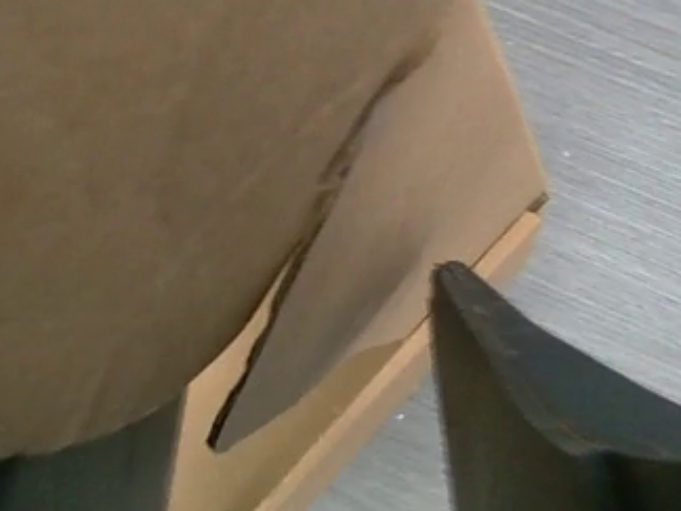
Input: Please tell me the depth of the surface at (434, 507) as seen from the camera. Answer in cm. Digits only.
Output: 32.6
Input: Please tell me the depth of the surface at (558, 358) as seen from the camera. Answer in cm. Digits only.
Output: 10.0
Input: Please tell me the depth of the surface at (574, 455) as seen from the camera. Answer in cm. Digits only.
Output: 6.7
